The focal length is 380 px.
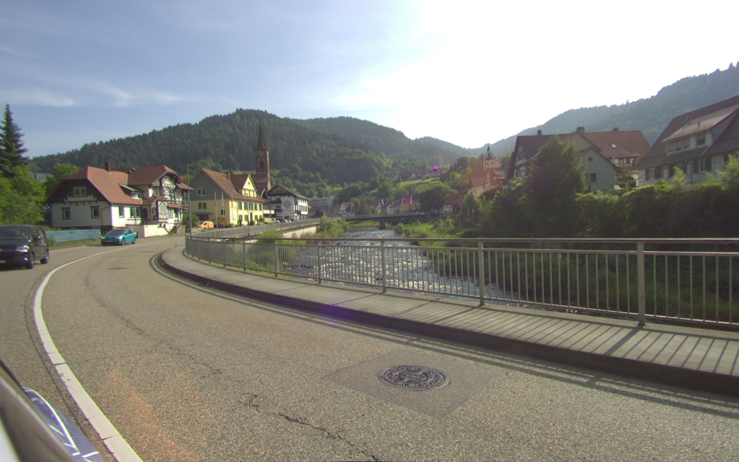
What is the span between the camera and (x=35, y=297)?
385 inches

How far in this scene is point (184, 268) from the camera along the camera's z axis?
1698 centimetres

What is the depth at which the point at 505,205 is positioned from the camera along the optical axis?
48.6m

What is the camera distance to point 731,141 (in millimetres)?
35905

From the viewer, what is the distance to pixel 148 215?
2325 inches

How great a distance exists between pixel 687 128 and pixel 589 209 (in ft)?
61.4

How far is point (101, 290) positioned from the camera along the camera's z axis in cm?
1143

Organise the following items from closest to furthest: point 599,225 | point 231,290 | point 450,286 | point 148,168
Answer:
point 450,286, point 231,290, point 599,225, point 148,168

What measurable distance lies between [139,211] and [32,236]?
42.2 m

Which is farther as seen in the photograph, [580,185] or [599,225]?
[580,185]

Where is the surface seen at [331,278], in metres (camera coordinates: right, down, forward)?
(-0.83, 1.22, 9.94)

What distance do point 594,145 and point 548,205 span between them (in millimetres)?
17575

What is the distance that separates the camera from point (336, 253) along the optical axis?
973 centimetres

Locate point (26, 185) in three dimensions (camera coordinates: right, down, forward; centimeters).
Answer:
(-3657, -468, 4159)

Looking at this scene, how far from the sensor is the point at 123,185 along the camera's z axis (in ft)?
190

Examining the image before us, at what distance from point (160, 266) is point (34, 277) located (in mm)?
6081

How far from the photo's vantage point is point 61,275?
50.3 ft

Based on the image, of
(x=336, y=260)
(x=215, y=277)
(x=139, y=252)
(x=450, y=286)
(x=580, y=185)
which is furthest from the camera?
(x=580, y=185)

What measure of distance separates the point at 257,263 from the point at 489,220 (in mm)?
49154

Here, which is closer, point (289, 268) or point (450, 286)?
point (450, 286)

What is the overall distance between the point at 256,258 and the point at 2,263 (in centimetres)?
1289

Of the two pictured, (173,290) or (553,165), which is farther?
(553,165)

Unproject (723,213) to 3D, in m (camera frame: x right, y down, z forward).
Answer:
(28.84, -1.23, 30.82)
